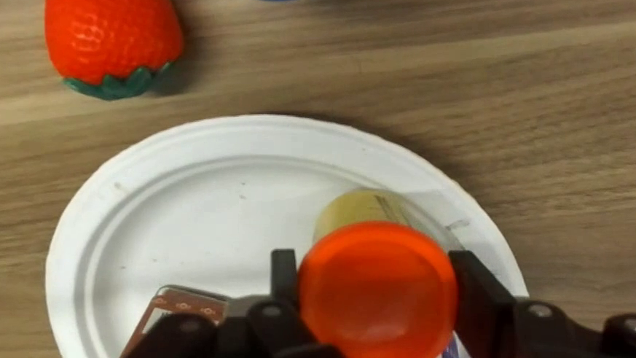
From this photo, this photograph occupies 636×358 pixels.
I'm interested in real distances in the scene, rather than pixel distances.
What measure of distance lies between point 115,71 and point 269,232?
0.321ft

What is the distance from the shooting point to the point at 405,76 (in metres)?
0.207

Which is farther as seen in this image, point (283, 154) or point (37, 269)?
point (37, 269)

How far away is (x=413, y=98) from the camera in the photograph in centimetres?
21.1

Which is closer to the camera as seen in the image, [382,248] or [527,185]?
[382,248]

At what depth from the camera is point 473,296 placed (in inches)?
5.83

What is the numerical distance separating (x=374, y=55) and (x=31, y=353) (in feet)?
0.789

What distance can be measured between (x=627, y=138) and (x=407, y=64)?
0.087 metres

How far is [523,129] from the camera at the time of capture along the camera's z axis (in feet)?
0.698

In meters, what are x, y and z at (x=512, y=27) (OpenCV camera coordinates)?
(0.068, -0.053, 0.198)

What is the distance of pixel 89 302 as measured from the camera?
0.245m

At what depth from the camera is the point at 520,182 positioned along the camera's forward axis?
0.222 meters

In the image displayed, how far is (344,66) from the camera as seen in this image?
207 millimetres

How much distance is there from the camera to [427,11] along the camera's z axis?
0.198 metres

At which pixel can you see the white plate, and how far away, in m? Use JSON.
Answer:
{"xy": [201, 224], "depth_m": 0.236}

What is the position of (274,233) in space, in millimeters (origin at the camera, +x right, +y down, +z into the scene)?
(-20, 24, 236)

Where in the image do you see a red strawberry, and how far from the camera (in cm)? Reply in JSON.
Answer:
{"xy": [109, 21], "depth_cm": 16.6}

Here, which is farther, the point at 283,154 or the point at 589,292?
the point at 589,292

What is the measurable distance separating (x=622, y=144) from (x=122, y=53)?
18.5cm
